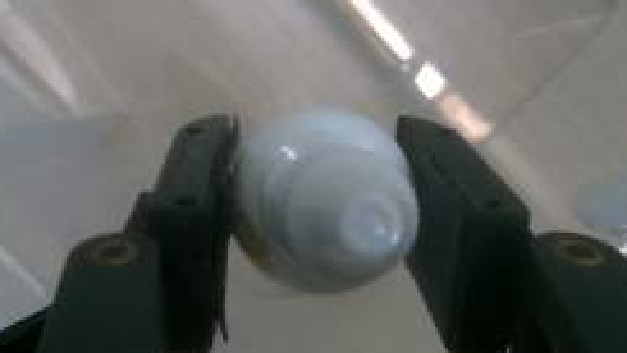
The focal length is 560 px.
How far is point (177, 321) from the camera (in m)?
0.07
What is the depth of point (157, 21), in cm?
19.2
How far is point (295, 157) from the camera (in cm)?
8.3
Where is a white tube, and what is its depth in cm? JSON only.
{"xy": [326, 198], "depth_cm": 7.6}
